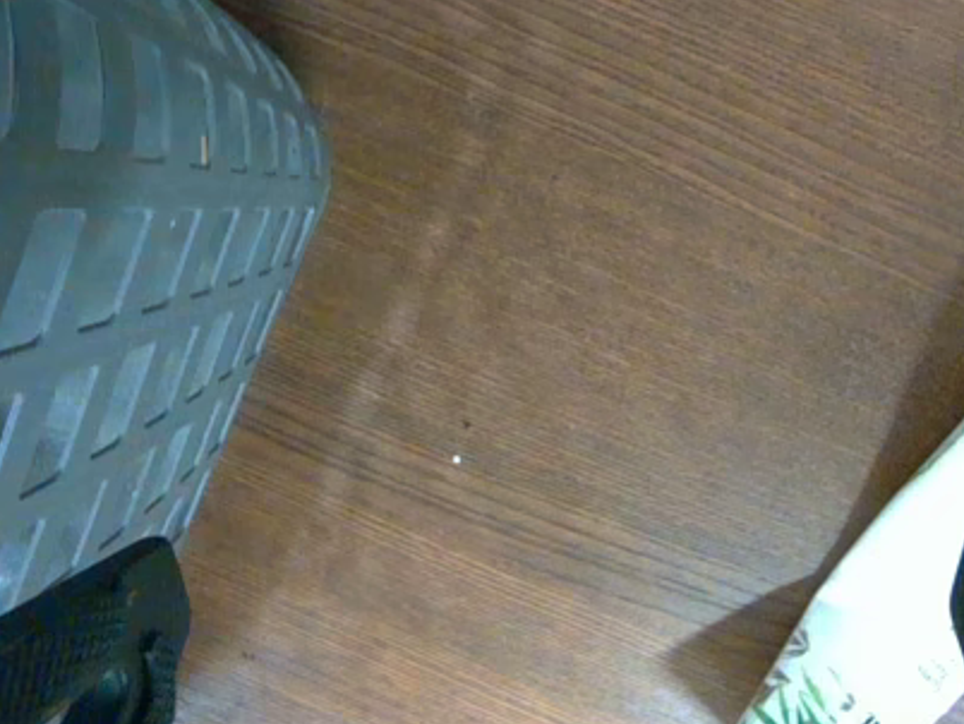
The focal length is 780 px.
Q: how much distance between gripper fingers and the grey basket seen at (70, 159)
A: 10.3cm
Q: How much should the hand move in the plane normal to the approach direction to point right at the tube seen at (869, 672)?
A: right by 11.0cm / down by 18.1cm
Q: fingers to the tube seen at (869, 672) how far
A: 24.8cm
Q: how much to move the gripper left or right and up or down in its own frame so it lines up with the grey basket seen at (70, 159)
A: left by 8.1cm / up by 3.8cm
